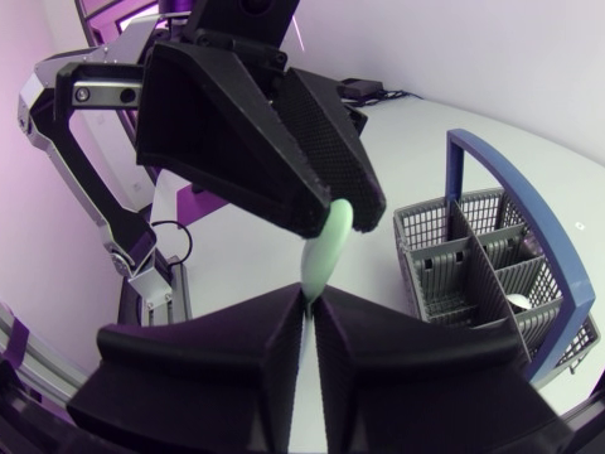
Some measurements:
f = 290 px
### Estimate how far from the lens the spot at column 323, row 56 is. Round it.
137 centimetres from the camera.

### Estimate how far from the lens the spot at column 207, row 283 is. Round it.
50 centimetres from the camera.

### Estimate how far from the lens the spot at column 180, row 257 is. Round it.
58 centimetres from the camera.

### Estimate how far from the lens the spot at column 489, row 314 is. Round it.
22 centimetres from the camera.

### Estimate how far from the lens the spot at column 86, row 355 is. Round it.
127 centimetres from the camera.

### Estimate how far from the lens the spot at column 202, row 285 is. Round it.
49 centimetres from the camera.

